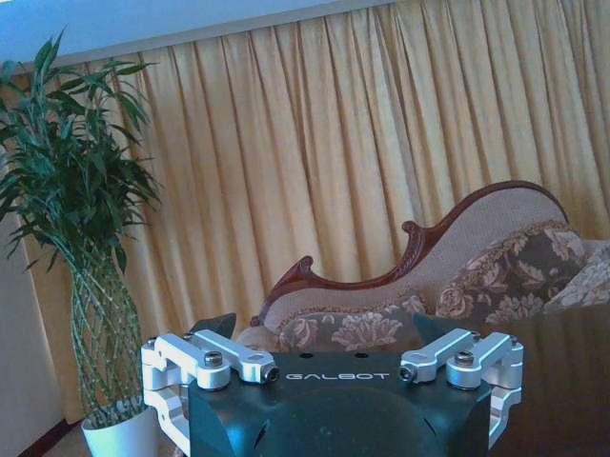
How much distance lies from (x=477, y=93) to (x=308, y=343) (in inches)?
77.81

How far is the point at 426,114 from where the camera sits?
244.8 cm

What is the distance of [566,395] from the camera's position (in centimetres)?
48.0

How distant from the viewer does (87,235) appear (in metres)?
1.75

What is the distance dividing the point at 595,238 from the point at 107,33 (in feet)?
10.52

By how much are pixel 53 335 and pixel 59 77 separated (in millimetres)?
1664

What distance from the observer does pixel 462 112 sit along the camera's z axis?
8.091ft

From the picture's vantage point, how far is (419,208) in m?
2.45

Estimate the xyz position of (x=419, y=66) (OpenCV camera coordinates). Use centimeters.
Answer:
(73.9, -109.4, 243.7)

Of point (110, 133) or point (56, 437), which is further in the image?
point (56, 437)

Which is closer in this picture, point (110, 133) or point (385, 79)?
point (110, 133)

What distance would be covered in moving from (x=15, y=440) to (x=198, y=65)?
2.46 metres

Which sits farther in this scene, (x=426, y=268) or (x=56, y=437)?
(x=56, y=437)

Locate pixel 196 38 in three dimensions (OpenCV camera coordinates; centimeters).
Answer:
(-69.7, -124.4, 237.7)

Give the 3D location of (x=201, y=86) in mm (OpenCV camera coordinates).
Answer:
(-677, -956, 2420)

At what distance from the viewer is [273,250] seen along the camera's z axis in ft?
8.14

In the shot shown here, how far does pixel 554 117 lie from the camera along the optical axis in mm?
2468

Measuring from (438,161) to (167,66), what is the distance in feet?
6.14

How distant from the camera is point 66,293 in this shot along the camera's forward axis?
8.068 feet

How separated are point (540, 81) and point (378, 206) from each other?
4.450 feet

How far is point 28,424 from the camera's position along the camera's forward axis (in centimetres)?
220.3
